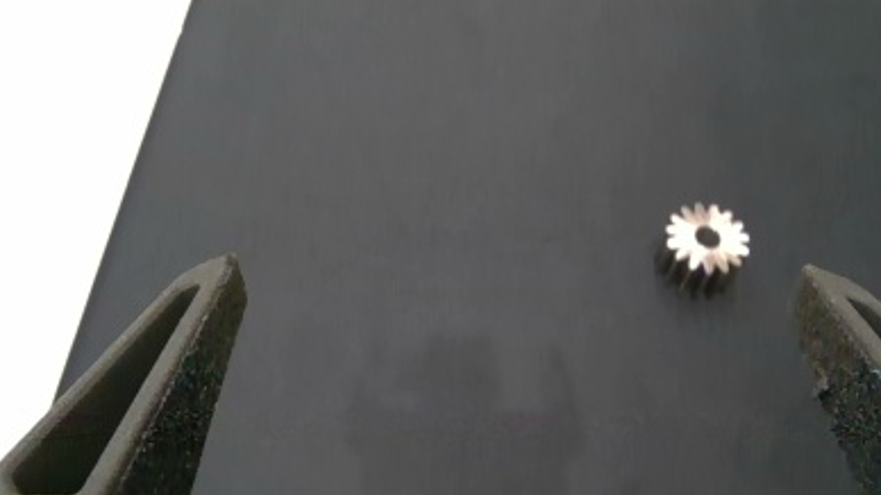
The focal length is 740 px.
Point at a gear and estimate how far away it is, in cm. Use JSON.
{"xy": [707, 248], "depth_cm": 43.7}
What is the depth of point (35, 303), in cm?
45.2
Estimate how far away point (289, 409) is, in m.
0.420
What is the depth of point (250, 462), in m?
0.405
